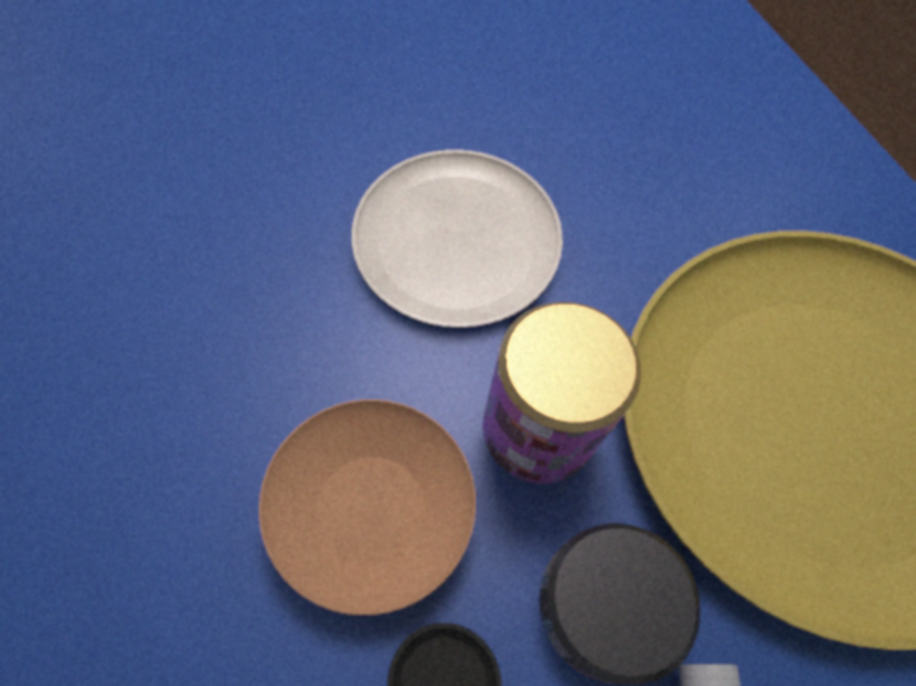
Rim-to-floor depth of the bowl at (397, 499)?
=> Approx. 2.6 centimetres.
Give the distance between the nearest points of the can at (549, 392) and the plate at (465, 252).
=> Approx. 4.2 centimetres.
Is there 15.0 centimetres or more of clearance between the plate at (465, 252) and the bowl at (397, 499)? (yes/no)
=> No.
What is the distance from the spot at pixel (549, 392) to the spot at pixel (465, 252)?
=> Approx. 19.0 centimetres.
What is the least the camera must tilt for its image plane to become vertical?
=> Approx. 64 deg.
